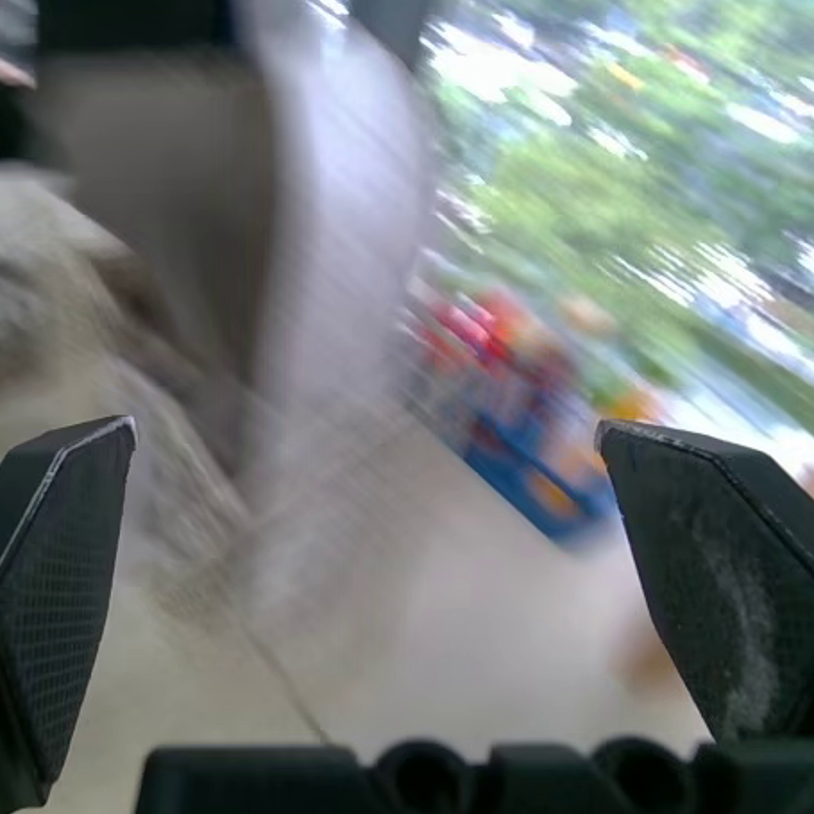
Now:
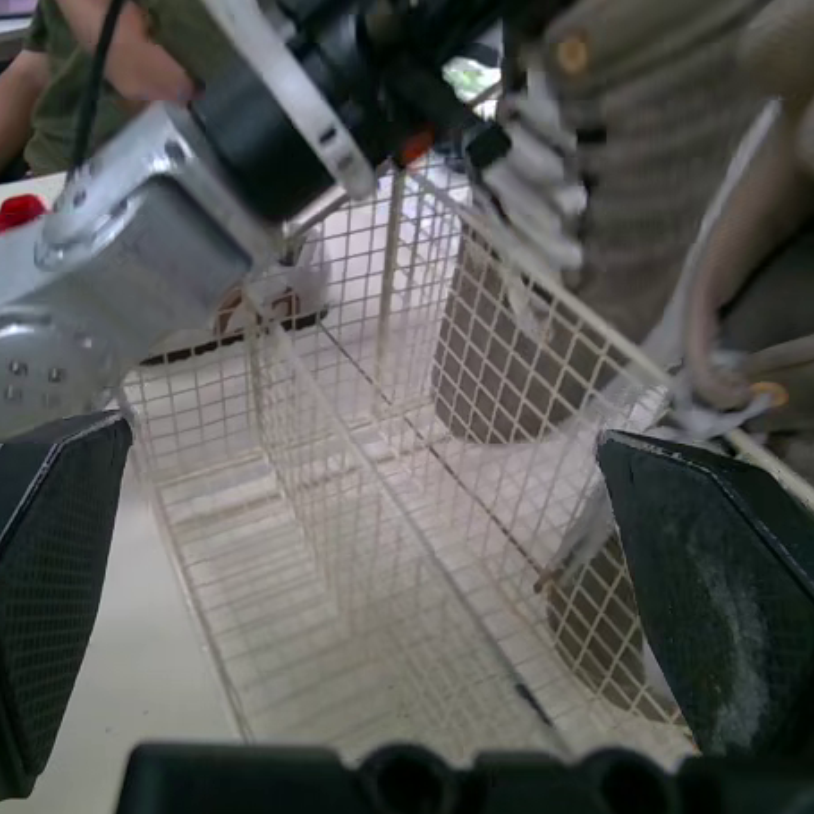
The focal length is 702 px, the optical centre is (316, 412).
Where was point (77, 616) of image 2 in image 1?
on the gripper
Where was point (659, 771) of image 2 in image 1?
on the gripper
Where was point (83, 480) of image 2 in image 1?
on the gripper
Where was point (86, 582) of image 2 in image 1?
on the gripper
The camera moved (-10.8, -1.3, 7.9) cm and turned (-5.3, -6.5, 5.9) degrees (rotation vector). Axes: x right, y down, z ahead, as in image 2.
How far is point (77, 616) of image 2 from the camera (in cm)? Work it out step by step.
Match in image 1: it moves with the camera, so can't triangulate
Depth ≈ 8.0 cm
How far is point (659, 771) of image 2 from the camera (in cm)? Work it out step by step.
Match in image 1: it moves with the camera, so can't triangulate
Depth ≈ 5.2 cm
